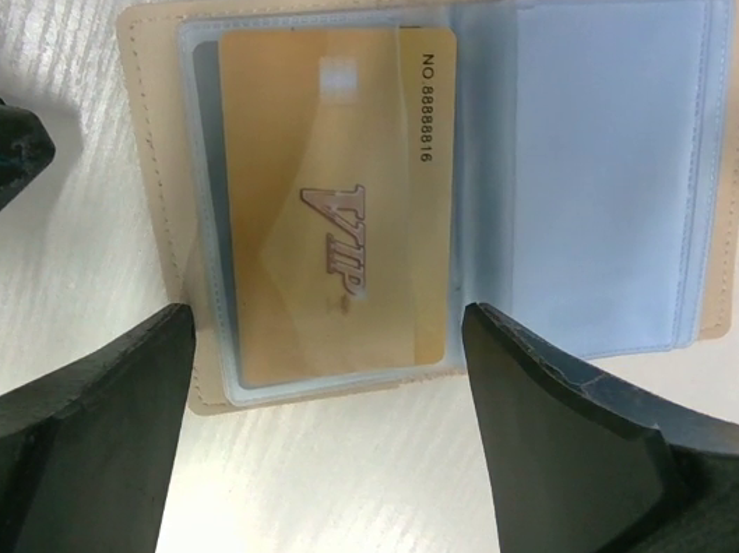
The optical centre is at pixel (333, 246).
Q: Give the position of the yellow card in the camera frame (x forward, y left, z up), in centimeters.
A: (13.7, -0.1, 3.5)
